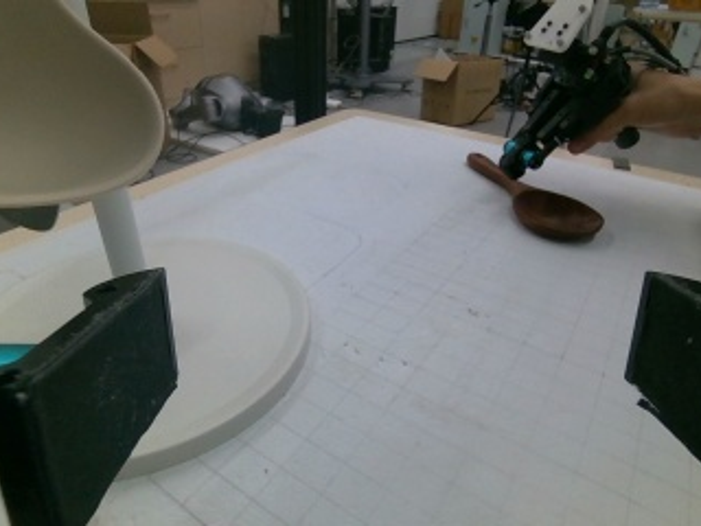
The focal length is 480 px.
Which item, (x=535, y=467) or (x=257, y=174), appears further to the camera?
(x=257, y=174)

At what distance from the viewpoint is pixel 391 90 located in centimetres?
364.5

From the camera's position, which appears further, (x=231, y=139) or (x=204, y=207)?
(x=231, y=139)

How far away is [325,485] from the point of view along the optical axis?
0.218m

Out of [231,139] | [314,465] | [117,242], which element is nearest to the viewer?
[314,465]

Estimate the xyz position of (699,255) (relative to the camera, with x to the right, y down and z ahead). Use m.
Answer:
(0.308, -0.007, 0.414)

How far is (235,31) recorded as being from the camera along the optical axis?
3.136 meters

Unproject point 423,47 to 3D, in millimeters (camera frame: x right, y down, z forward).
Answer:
(838, -2467, 5410)

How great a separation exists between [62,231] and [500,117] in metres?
3.145

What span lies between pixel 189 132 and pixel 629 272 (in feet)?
8.219

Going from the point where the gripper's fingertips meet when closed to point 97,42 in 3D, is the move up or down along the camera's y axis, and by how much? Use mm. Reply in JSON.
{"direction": "up", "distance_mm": 89}

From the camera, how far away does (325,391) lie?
0.874ft

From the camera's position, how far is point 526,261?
0.392 meters

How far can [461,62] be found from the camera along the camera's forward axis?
2.737m

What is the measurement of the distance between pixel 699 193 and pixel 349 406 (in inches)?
20.06

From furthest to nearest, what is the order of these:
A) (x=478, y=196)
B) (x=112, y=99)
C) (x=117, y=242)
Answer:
1. (x=478, y=196)
2. (x=117, y=242)
3. (x=112, y=99)

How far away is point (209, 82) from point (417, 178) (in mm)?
2329

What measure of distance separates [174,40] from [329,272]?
2934 mm

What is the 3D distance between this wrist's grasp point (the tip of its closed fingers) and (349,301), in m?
0.226

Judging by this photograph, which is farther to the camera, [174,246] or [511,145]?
[511,145]

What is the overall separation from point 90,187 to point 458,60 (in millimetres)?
2972

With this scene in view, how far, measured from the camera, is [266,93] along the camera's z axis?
3302 millimetres

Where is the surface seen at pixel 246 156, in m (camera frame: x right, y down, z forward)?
(-0.127, -0.130, 0.583)

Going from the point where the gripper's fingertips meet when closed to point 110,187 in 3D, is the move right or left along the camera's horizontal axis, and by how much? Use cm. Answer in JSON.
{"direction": "left", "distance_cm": 9.3}

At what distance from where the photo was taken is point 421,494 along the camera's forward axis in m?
0.216

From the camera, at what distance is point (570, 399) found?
0.872 feet

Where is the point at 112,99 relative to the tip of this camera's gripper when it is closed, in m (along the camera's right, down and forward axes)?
(-0.098, -0.068, 0.062)
